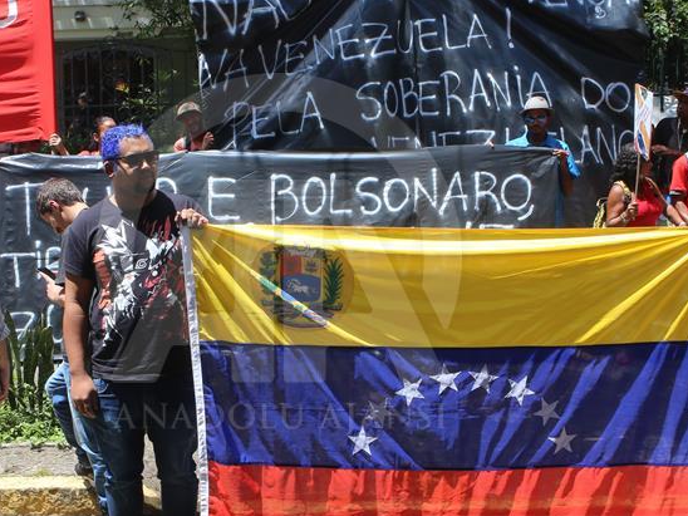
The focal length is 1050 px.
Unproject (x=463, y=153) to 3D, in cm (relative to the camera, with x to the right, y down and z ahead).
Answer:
(76, -67, 679)

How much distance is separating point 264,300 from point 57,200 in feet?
3.65

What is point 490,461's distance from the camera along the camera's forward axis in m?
4.28

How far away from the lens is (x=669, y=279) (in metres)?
4.30

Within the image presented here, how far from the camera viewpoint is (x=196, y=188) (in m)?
6.76

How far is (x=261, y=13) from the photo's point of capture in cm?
775

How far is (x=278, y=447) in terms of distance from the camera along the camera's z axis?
14.2 ft

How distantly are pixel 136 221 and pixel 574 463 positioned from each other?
2.02m

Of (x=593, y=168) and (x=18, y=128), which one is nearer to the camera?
(x=18, y=128)

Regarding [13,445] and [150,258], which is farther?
[13,445]

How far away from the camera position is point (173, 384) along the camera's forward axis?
4.25m

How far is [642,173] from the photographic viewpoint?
6831 mm

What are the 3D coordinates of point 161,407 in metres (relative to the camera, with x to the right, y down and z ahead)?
(-0.74, 0.60, 4.22)

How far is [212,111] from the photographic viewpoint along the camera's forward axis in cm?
788

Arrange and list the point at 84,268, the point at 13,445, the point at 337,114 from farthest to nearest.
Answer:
the point at 337,114, the point at 13,445, the point at 84,268

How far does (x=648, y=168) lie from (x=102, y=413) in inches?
162

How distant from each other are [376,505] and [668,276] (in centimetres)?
149

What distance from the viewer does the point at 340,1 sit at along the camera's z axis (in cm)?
775

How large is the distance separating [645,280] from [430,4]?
401 cm

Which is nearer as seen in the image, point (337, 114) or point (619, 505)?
point (619, 505)

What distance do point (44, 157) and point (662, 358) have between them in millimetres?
4271

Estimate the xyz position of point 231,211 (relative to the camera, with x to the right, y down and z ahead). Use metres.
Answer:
(-0.72, -0.30, 6.73)

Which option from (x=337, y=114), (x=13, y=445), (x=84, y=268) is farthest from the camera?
(x=337, y=114)
